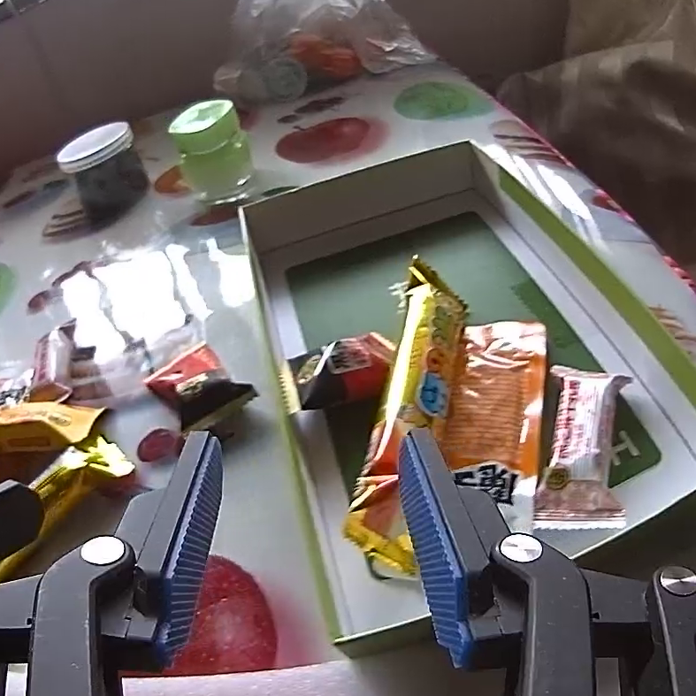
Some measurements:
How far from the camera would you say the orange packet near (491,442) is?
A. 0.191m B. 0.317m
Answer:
A
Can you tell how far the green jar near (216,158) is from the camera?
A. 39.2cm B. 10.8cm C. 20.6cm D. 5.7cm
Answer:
A
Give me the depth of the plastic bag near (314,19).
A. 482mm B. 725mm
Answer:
A
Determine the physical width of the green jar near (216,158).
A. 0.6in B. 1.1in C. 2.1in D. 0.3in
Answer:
C
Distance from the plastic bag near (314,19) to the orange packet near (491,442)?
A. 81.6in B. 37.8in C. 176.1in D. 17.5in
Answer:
D
